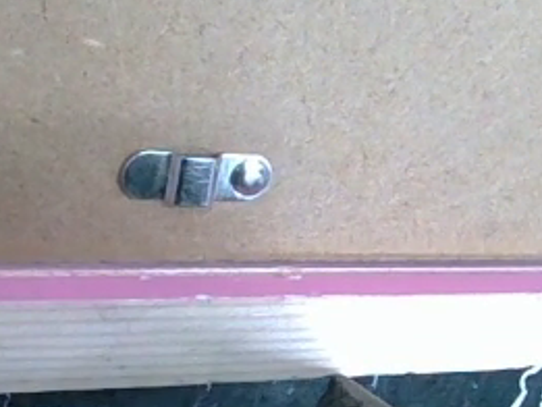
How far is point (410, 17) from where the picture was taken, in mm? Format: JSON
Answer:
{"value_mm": 142}
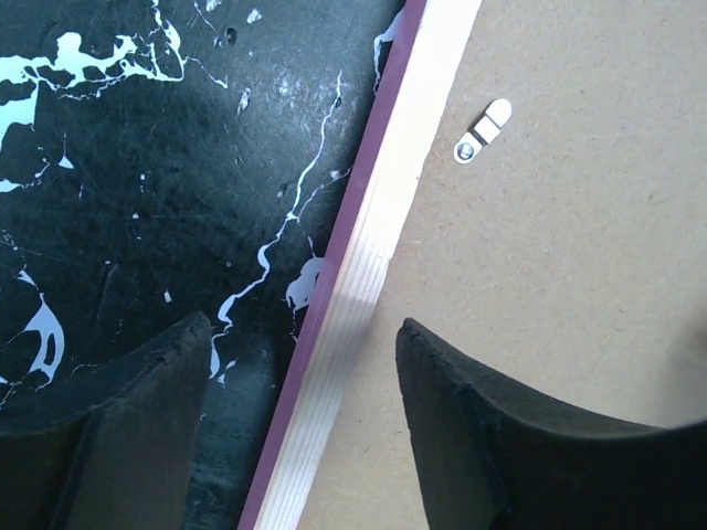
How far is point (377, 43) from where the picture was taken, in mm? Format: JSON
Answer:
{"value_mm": 152}
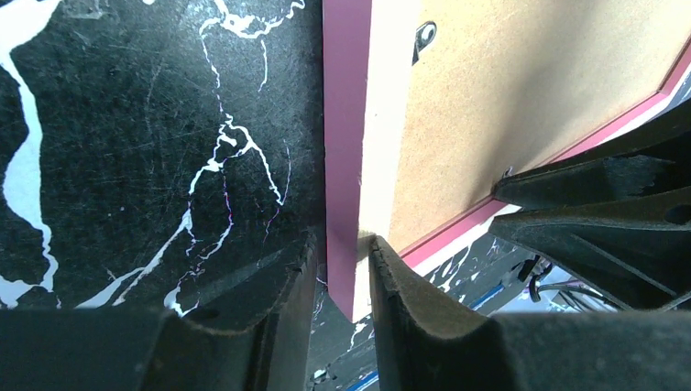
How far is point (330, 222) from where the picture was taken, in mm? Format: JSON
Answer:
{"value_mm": 150}
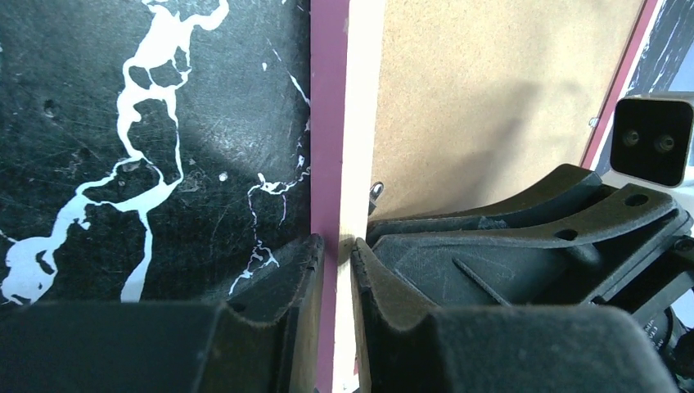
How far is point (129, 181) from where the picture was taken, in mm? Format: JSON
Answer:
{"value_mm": 103}
